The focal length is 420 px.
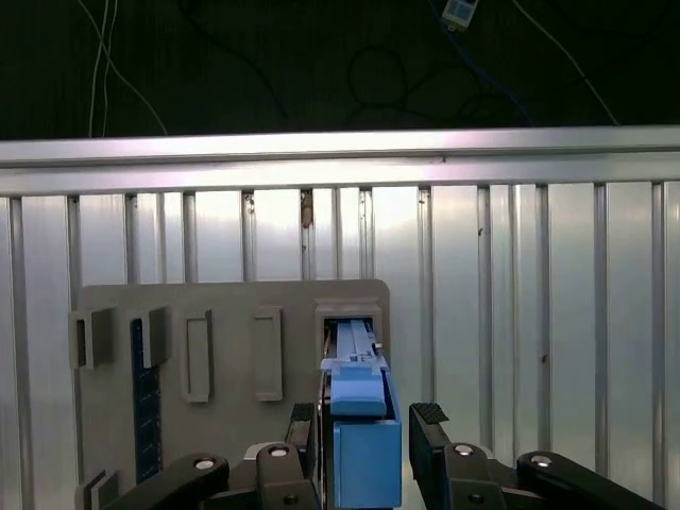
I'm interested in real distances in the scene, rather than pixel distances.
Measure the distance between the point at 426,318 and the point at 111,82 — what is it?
1.193 meters

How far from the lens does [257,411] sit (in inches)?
10.97

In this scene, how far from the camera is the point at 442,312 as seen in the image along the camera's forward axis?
0.287 m

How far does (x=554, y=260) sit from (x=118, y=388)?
307 mm

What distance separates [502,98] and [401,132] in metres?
0.985

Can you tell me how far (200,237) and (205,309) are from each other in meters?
0.050

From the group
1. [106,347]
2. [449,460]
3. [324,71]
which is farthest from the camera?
[324,71]

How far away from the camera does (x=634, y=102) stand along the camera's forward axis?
1.120m

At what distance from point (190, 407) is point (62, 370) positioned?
9.5 cm

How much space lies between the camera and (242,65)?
3.665 feet

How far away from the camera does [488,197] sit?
288 mm

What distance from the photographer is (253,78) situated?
1.119 meters

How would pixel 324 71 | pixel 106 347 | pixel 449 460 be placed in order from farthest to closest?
pixel 324 71 → pixel 106 347 → pixel 449 460

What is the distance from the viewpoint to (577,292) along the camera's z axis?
0.287 meters

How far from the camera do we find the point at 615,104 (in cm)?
111.9

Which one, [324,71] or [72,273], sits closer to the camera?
[72,273]

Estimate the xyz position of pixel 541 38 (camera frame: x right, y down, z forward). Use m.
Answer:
(0.543, -0.588, 1.110)

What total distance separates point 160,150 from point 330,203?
0.121 m

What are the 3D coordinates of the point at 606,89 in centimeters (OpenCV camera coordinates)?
(72.0, -45.5, 111.8)

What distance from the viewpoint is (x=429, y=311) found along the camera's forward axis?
0.288m

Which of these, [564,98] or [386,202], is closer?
[386,202]

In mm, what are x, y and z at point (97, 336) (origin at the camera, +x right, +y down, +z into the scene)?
(-151, 48, 262)

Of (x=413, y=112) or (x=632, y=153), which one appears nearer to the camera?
(x=632, y=153)
